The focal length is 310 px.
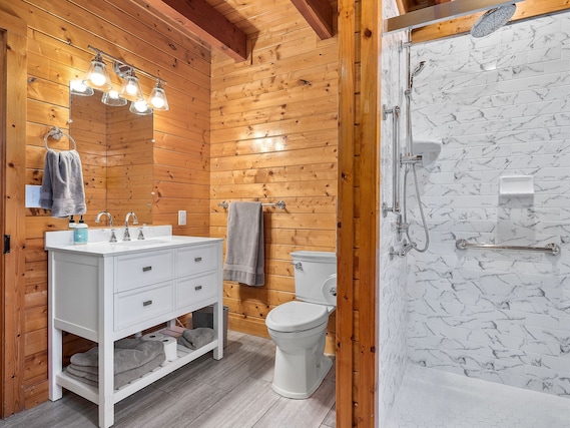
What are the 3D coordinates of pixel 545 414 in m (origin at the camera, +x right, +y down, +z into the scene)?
(1.46, 1.12, 1.72)

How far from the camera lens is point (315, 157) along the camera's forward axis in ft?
8.21

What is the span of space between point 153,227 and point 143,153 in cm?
59

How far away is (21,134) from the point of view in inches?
67.3

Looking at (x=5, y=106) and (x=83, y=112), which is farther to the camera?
(x=83, y=112)

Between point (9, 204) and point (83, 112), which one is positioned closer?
point (9, 204)

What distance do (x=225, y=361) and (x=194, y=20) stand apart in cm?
253

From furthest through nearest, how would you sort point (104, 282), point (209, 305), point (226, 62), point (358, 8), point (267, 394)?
point (226, 62) > point (209, 305) > point (267, 394) > point (104, 282) > point (358, 8)

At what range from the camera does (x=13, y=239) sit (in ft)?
5.52

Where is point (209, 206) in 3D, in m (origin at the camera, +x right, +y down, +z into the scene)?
(-0.74, -0.07, 3.03)

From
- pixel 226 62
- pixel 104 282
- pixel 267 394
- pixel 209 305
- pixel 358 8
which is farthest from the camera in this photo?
pixel 226 62

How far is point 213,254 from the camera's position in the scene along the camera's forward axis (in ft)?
7.65

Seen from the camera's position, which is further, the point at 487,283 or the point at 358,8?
the point at 487,283

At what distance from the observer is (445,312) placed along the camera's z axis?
2.19 m

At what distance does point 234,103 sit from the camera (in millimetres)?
2895

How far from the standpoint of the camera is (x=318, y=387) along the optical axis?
1.97m

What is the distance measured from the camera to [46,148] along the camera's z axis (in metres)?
1.84

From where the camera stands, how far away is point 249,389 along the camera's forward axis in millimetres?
1940

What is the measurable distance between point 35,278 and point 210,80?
221 cm

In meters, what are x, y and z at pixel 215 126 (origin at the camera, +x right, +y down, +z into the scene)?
(-0.67, -0.85, 3.02)

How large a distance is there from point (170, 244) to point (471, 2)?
6.57 feet

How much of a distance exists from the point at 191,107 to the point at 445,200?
2280mm

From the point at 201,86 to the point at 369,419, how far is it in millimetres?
2887
